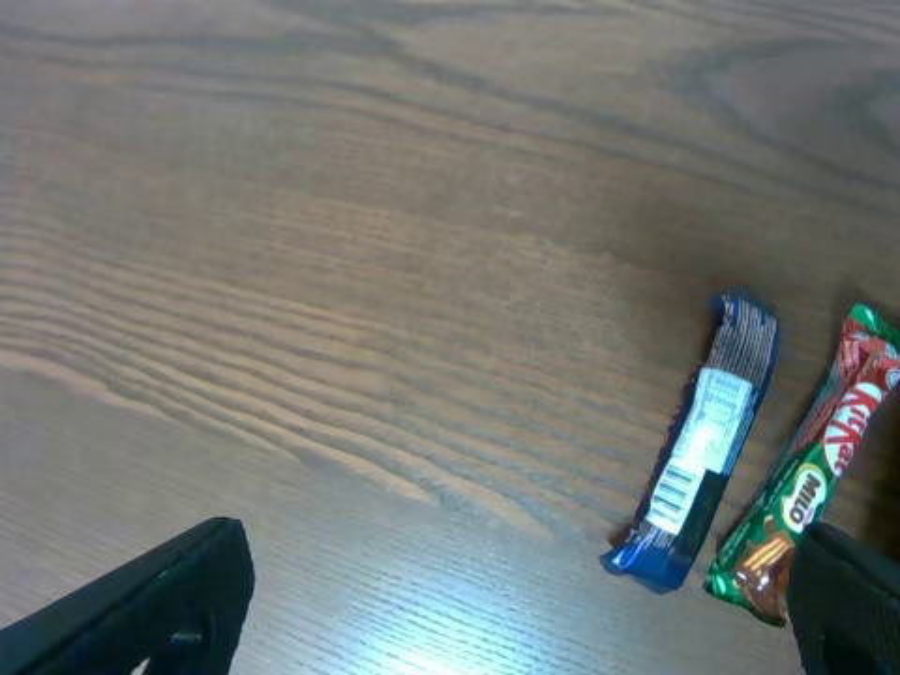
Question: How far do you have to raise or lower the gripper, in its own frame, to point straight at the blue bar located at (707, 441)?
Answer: 8.1 cm down

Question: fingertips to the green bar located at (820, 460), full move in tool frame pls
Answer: 12.6 cm right, 8.2 cm down, 13.0 cm forward

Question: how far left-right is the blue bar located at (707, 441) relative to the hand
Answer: 8.3 cm right

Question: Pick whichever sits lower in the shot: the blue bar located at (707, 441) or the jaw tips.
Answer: the jaw tips

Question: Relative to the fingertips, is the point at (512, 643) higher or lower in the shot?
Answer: lower

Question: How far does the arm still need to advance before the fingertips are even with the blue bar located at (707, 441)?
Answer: 14.3 cm

